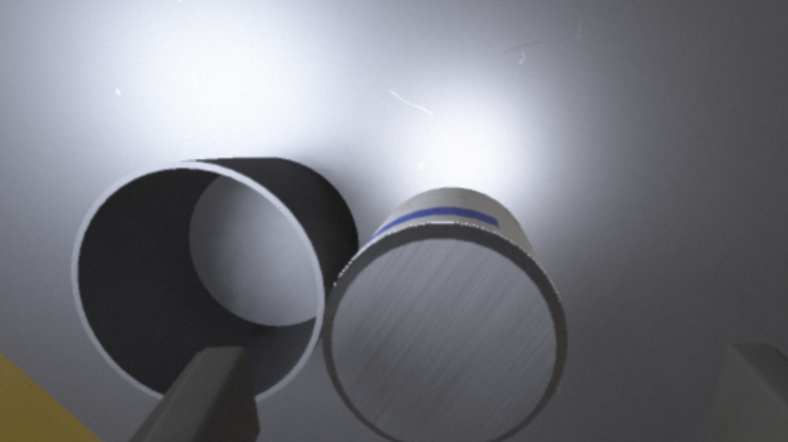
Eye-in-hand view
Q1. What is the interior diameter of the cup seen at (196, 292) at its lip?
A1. ~0.085 m.

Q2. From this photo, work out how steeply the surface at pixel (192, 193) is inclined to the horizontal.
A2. ~87°.

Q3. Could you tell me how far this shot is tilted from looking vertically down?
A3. ~11°.

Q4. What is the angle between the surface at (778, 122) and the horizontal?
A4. ~0°.

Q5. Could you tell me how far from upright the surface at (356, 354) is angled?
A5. ~90°.

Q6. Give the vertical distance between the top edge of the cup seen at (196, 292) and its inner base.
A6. ~0.079 m.

